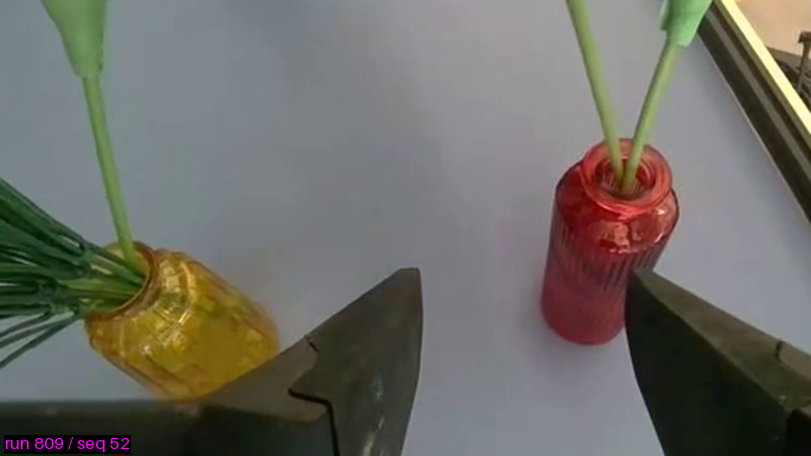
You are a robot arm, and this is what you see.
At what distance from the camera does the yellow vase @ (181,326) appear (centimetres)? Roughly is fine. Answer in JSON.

{"result_cm": 23}

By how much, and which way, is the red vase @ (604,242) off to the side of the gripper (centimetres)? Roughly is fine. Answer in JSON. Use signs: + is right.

{"right_cm": 4}

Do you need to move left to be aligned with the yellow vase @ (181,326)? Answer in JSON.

{"result": true}

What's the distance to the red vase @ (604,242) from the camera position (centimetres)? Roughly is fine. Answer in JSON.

{"result_cm": 22}

